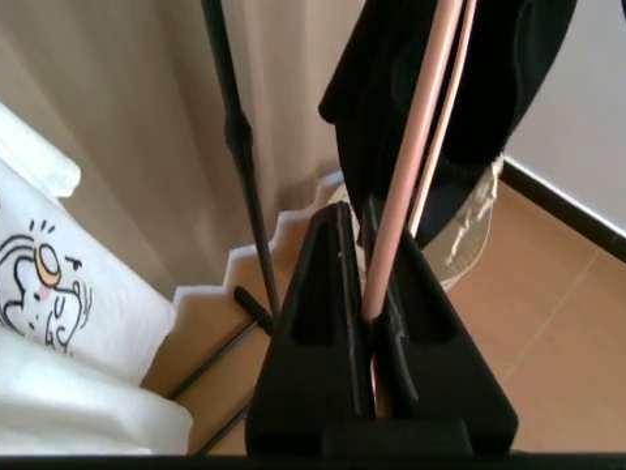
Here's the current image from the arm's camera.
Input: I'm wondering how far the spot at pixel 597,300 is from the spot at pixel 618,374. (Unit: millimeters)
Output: 225
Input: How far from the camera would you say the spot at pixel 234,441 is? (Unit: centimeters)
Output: 105.7
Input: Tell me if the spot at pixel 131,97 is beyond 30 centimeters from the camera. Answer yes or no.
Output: yes
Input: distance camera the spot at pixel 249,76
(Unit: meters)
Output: 0.842
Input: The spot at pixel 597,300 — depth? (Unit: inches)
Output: 51.3
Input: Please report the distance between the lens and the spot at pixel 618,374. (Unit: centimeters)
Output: 119.0
